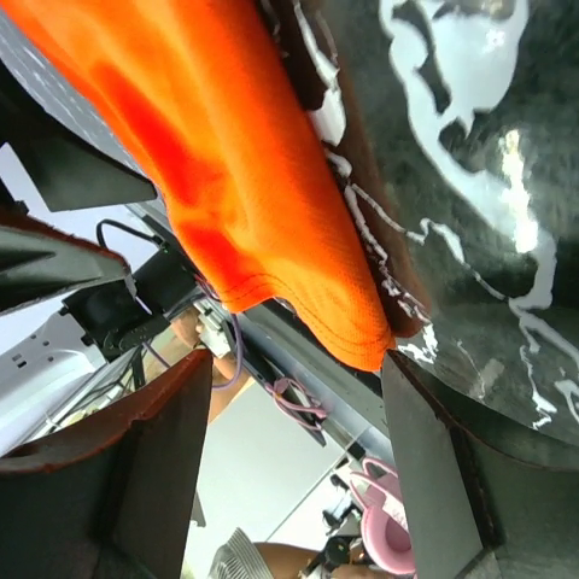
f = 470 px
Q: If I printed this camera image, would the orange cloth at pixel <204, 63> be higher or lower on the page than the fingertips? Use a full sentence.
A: In the camera image, the orange cloth at pixel <204, 63> appears higher than the fingertips.
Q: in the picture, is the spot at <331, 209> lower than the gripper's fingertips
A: Nope.
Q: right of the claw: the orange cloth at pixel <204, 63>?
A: nope
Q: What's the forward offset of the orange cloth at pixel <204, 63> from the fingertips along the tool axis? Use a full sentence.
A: The forward distance from the fingertips along the approach axis to the orange cloth at pixel <204, 63> is 12 mm.
